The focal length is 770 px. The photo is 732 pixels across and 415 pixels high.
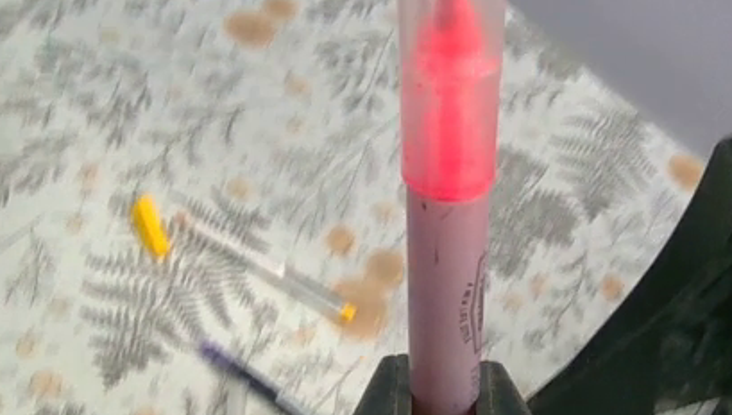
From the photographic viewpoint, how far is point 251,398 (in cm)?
47.6

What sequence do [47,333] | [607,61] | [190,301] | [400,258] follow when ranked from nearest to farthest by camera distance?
[47,333], [190,301], [400,258], [607,61]

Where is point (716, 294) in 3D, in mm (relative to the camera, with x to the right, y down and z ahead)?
(91, 22, 190)

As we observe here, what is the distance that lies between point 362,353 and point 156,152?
0.203 meters

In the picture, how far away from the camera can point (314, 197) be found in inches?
22.72

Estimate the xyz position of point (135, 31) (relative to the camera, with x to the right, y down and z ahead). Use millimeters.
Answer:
(-173, -133, 628)

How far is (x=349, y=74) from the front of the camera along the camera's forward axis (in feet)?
2.169

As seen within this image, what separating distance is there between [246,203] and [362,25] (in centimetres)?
22.5

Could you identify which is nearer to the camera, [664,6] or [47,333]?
[47,333]

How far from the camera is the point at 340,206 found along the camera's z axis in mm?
579

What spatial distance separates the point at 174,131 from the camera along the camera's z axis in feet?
1.906

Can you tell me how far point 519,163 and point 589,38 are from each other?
23.9 centimetres

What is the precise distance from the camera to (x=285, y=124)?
24.10 inches

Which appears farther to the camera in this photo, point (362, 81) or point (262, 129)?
point (362, 81)

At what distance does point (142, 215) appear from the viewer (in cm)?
52.3

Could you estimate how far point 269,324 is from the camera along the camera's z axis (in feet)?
1.669

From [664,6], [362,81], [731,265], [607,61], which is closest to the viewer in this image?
[731,265]

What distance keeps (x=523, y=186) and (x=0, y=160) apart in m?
0.380

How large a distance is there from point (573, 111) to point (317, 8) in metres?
0.247

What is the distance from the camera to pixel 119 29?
0.625 m

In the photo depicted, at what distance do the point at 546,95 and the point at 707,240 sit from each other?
544 mm

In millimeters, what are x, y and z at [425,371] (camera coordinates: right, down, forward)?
(9, 25, 114)
